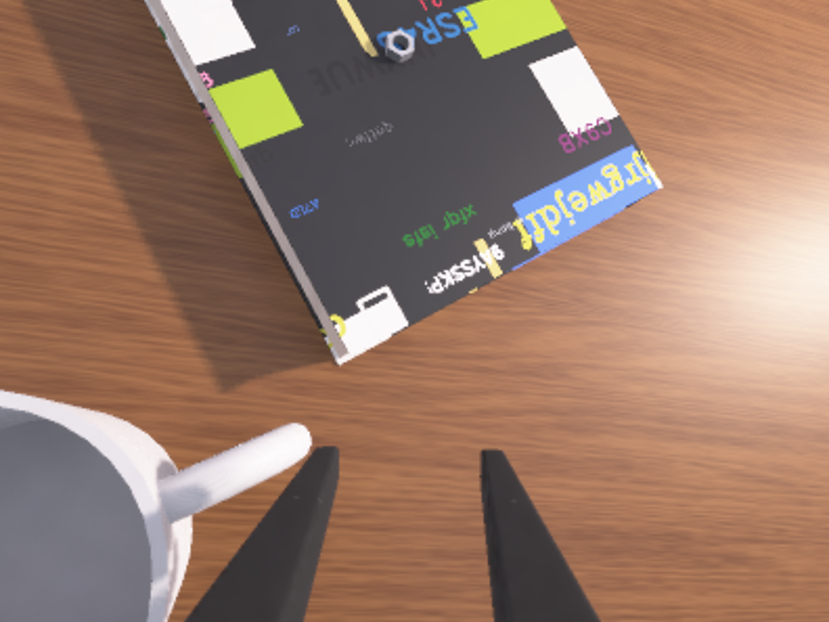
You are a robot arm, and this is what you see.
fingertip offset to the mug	10.6 centimeters left, 4.6 centimeters down, 3.6 centimeters forward
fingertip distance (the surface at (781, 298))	23.0 centimeters
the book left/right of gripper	left
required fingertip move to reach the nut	0.7 centimeters left, 9.4 centimeters up, 12.9 centimeters forward
